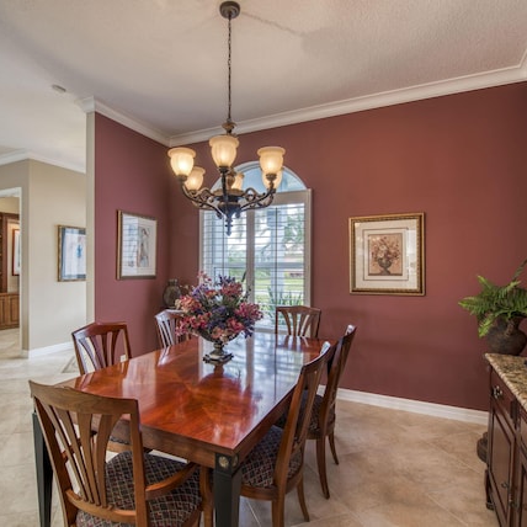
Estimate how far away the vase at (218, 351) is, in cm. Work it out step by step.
Edge pixels: (202, 357), (233, 357)
True size: about 19.6 cm
Apparent size = 233 - 202 = 31 px
Focal length: about 340 px
Depth = focal length * true size / apparent size = 340 * 19.6 / 31 = 215.0 cm
